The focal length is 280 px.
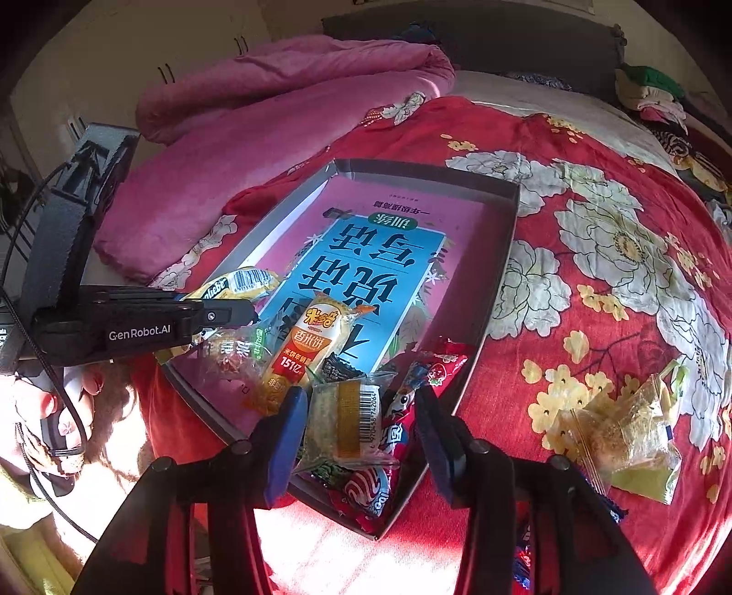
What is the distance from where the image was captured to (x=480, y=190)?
0.245 meters

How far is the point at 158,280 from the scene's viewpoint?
1.032ft

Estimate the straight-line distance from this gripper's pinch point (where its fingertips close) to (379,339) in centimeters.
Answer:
6.7

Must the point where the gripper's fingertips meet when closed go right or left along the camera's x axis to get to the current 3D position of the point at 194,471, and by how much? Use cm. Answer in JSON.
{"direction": "left", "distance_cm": 5.1}

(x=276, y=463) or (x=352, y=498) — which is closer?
(x=276, y=463)

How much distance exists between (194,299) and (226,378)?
73 mm

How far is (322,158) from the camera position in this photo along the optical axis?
1.212 feet

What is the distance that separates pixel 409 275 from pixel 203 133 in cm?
48.8

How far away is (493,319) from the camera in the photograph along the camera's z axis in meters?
0.186

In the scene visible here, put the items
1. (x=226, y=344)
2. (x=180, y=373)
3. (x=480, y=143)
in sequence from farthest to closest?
(x=480, y=143) → (x=180, y=373) → (x=226, y=344)

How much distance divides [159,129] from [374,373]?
90.8 cm

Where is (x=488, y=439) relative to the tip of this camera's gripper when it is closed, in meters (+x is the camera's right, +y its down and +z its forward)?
(0.071, 0.032, 0.011)

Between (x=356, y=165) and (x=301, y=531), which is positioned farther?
(x=356, y=165)

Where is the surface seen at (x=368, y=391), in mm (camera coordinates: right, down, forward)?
(2, 31, 121)

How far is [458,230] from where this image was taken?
0.768ft

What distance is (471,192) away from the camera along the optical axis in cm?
25.0

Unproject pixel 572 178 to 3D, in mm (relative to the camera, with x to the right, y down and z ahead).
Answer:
(277, -188, 258)

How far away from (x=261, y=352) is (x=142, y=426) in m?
0.175

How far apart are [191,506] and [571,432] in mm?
186

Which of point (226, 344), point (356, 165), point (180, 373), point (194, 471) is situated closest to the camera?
point (194, 471)

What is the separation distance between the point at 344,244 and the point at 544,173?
0.905ft

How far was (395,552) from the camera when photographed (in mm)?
115

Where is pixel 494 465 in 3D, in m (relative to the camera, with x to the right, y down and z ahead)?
(0.037, 0.041, 0.065)

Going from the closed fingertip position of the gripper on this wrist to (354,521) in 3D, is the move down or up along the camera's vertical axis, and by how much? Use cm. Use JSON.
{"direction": "down", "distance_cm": 5.8}

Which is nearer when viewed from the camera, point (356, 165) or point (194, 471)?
point (194, 471)

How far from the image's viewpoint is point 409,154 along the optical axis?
337mm

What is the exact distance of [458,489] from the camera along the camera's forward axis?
0.065 m
